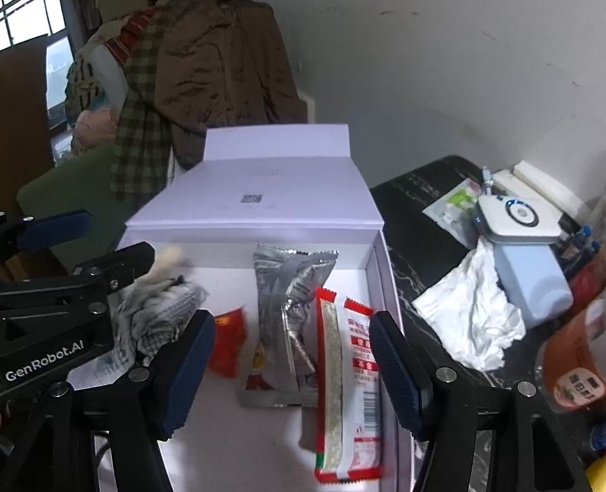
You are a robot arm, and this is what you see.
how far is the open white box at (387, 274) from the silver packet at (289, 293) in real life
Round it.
7 cm.
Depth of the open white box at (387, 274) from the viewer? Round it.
20 cm.
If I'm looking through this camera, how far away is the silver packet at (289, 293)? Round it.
19 cm.
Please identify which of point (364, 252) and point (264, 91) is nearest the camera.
Point (364, 252).
